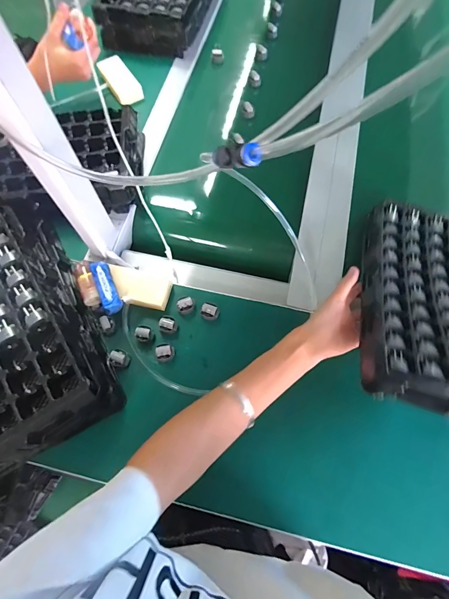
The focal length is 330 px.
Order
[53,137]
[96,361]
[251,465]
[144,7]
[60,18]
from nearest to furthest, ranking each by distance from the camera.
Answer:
[53,137]
[96,361]
[251,465]
[60,18]
[144,7]

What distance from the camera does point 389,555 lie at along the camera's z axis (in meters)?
0.448

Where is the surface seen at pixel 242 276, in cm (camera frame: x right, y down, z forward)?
(3.3, -4.2, 59.6)

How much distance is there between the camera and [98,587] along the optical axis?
217 millimetres

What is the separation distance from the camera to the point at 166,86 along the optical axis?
0.719 metres

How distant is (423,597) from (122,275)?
70.9 cm

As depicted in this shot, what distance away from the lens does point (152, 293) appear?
1.824 feet

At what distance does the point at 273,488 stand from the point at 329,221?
1.485 feet

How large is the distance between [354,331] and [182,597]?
35.0 centimetres

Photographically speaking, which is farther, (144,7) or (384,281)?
(144,7)

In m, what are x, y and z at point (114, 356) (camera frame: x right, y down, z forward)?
(-0.158, 0.081, 0.473)

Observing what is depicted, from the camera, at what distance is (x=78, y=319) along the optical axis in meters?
0.485

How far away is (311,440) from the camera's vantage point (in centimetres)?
52.6

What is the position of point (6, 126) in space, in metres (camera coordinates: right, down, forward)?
(-0.204, -0.162, 0.308)

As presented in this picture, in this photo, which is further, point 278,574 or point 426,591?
point 426,591

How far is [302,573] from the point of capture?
1.148 ft

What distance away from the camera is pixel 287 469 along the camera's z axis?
1.725 feet

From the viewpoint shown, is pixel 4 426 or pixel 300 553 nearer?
pixel 4 426

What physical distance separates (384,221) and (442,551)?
46.9 cm

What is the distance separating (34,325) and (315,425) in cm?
43.5

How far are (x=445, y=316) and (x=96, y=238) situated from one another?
510 mm

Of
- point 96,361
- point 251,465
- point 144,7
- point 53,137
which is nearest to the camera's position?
point 53,137
